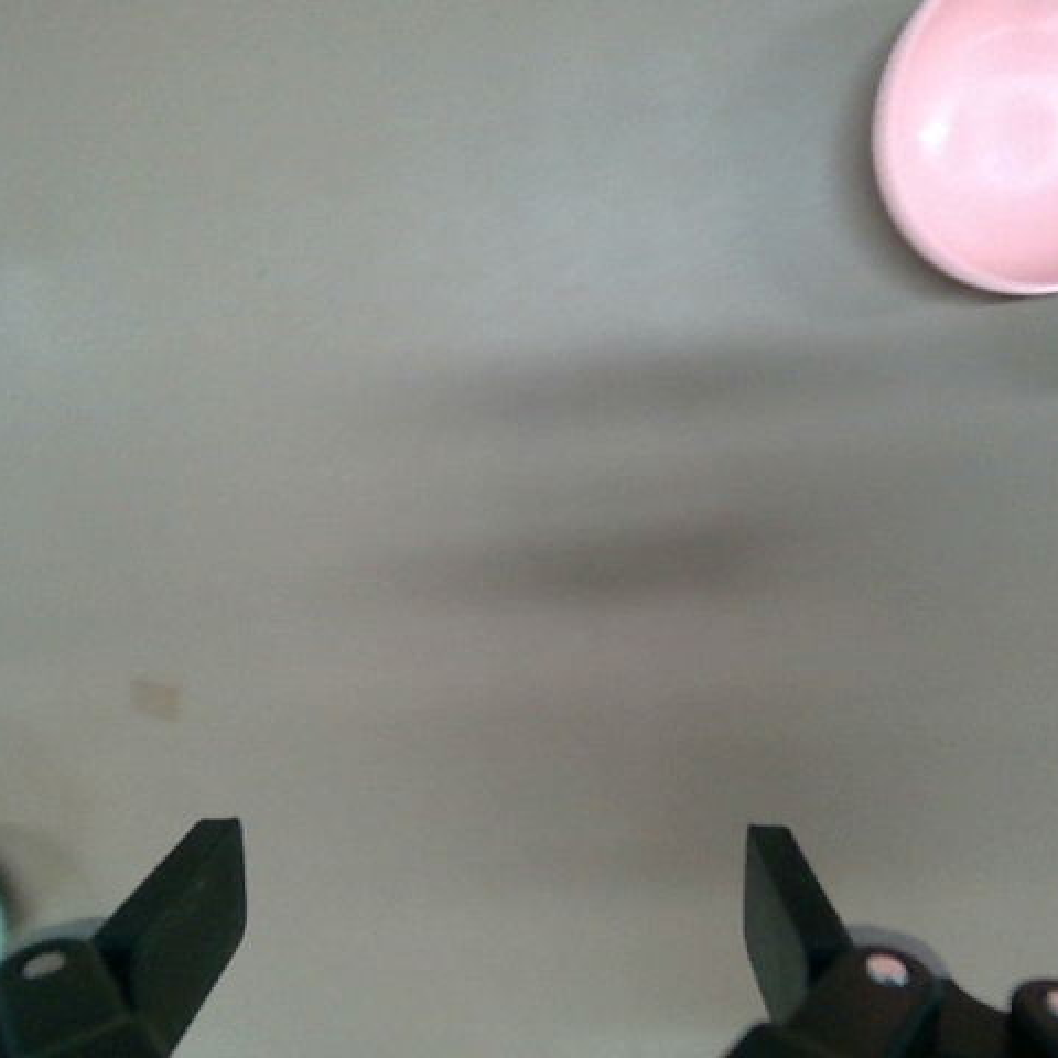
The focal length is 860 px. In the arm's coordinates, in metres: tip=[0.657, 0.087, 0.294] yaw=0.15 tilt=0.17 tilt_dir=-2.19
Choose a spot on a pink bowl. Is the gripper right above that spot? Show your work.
Pink bowl: at (1054, 137)
Going straight down, the gripper lands at: (600, 511)
Error right in the picture ≈ 0.203 m
Error up in the picture ≈ 0.175 m
Picture right, in the arm's axes = (cos(yaw), sin(yaw)) = (cos(0.15), sin(0.15)) = (0.989, 0.149)
Picture up, in the arm's axes = (-sin(yaw), cos(yaw)) = (-0.149, 0.989)
Move = error right · picture right + error up · picture up = 0.203 · (0.989, 0.149) + 0.175 · (-0.149, 0.989) = (0.175, 0.203) m
Target = tip + move = (0.657, 0.087) + (0.175, 0.203) = (0.832, 0.290) m
Length of the move = √(0.175² + 0.203²) = 0.268 m
Lined up (within 0.02 m)? 0.268 ≥ 0.02, so no
